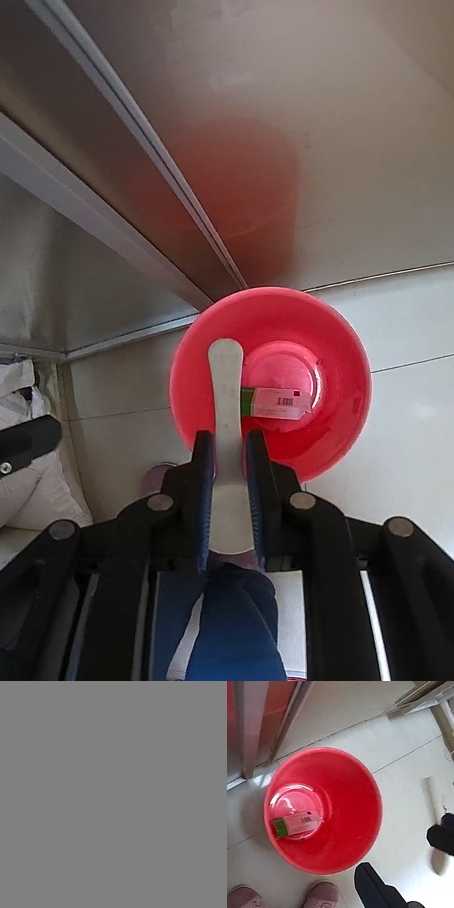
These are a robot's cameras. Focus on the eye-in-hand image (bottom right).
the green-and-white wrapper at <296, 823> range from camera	50 centimetres
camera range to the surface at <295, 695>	20 centimetres
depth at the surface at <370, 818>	39 centimetres
